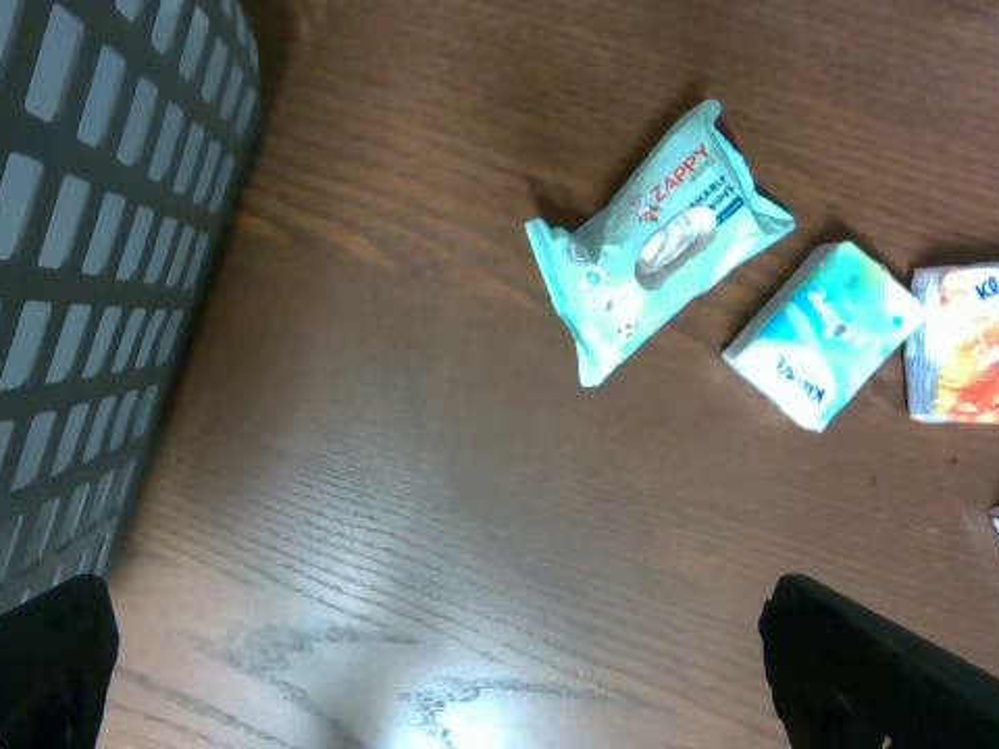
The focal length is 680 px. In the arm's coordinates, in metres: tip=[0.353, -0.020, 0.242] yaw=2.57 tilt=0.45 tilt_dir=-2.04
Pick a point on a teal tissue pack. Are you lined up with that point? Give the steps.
Teal tissue pack: pixel (823, 336)
Spot straight below the gripper: (453, 437)
Gap right in the image ≈ 0.166 m
Gap up in the image ≈ 0.051 m
Image right, in the arm's axes = (cos(yaw), sin(yaw)) = (cos(2.57), sin(2.57)) = (-0.841, 0.541)
Image up, in the arm's axes = (-sin(yaw), cos(yaw)) = (-0.541, -0.841)
Move = gap right * image right + gap up * image up = 0.166 * (-0.841, 0.541) + 0.051 * (-0.541, -0.841) = (-0.167, 0.047) m
Target = tip + move = (0.353, -0.020) + (-0.167, 0.047) = (0.186, 0.027) m
Length of the move = sqrt((-0.167)^2 + 0.047^2) = 0.173 m
Lined up (within 0.02 m)? 0.173 >= 0.02, so no
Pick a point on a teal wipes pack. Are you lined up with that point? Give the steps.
Teal wipes pack: pixel (687, 221)
Spot straight below the gripper: (453, 437)
Gap right in the image ≈ 0.103 m
Gap up in the image ≈ 0.101 m
Image right, in the arm's axes = (cos(yaw), sin(yaw)) = (cos(2.57), sin(2.57)) = (-0.841, 0.541)
Image up, in the arm's axes = (-sin(yaw), cos(yaw)) = (-0.541, -0.841)
Move = gap right * image right + gap up * image up = 0.103 * (-0.841, 0.541) + 0.101 * (-0.541, -0.841) = (-0.141, -0.029) m
Target = tip + move = (0.353, -0.020) + (-0.141, -0.029) = (0.212, -0.049) m
Length of the move = sqrt((-0.141)^2 + (-0.029)^2) = 0.144 m
Lined up (within 0.02 m)? 0.144 >= 0.02, so no
